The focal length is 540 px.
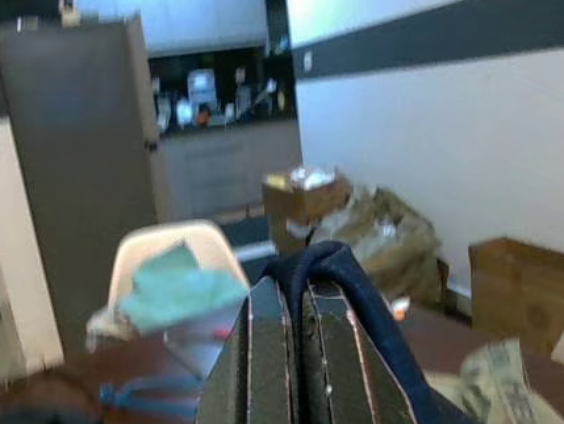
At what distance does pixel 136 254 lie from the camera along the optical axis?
121.8cm

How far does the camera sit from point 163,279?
3.797ft

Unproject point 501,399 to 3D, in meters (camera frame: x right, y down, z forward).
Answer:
(0.189, 0.162, 0.470)

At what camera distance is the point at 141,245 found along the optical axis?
1.234m

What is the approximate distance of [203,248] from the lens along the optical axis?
1250 millimetres

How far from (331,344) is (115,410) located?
0.629 metres

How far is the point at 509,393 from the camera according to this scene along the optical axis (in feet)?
1.558

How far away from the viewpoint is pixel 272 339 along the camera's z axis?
8.4 centimetres

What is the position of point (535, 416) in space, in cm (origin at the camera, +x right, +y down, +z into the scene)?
(21.3, 17.2, 46.0)

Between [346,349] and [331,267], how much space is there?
2.4 centimetres

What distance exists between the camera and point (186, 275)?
1177 mm

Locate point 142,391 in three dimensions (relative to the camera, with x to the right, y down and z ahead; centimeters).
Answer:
(-17.8, 22.9, 66.9)

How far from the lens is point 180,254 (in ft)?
4.045

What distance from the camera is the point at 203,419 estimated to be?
7.5cm
